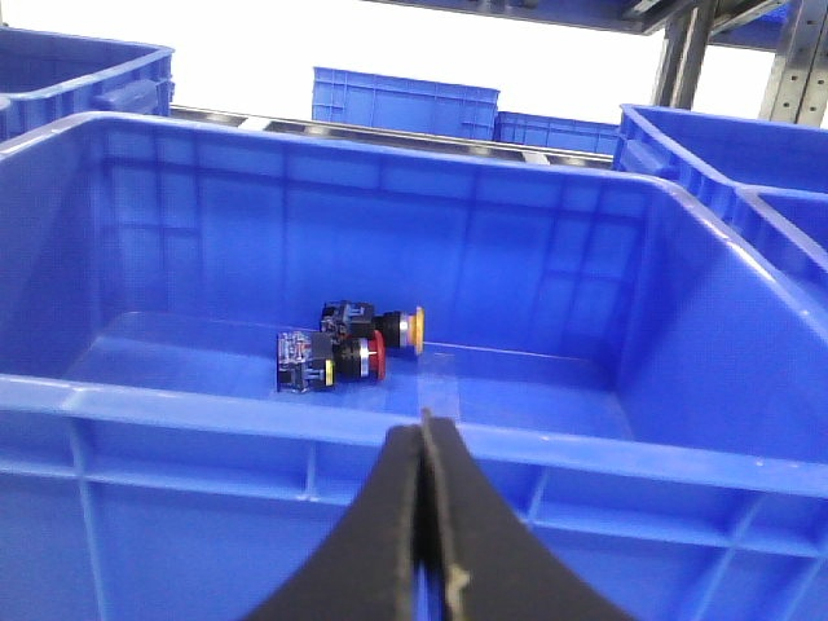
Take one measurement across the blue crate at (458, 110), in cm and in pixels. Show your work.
Real span ≈ 42.4 cm
Edges: (313, 93), (494, 115)
Span in the image = √((494 - 313)² + (115 - 93)²) = 182 px
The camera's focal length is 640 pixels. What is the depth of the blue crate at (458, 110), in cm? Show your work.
Depth = focal length · real span / span in the image = 640 · 42.4 / 182 = 149.1 cm
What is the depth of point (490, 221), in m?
0.48
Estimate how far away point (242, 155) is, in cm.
46.2
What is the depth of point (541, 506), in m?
0.20
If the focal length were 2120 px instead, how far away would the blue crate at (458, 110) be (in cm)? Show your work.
Depth = focal length · real span / span in the image = 2120 · 42.4 / 182 = 493.9 cm
